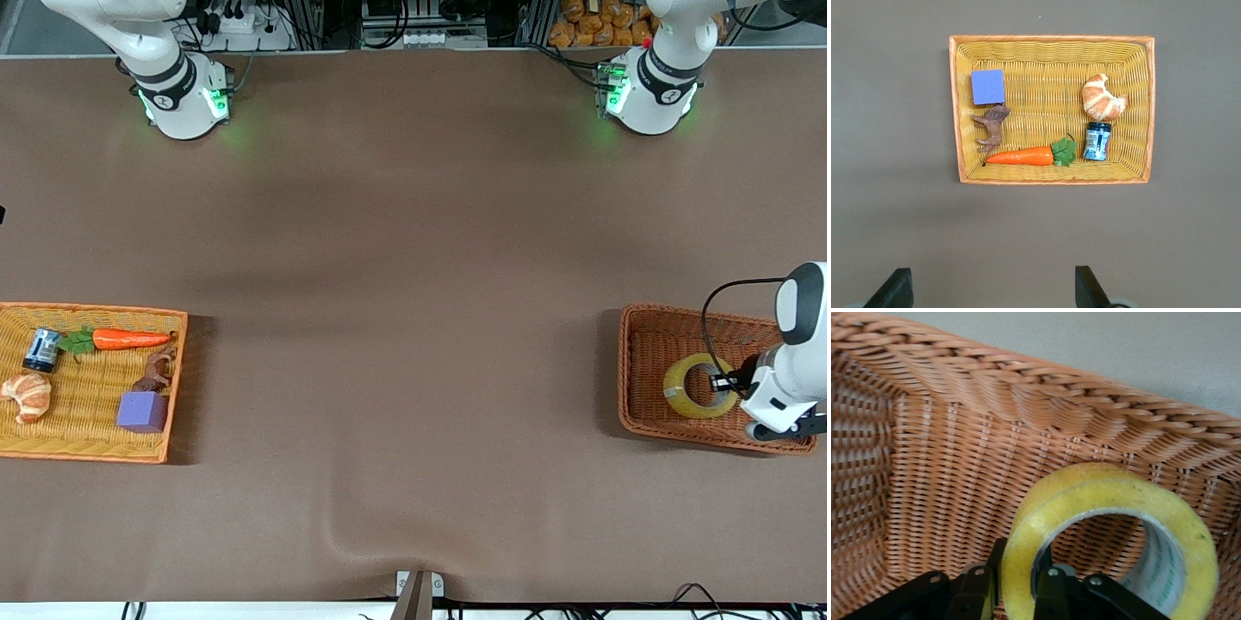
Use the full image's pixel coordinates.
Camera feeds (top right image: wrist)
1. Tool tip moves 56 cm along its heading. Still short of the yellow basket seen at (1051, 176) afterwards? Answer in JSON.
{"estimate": false}
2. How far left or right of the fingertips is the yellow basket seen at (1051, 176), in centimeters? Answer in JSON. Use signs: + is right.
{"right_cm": 9.6}
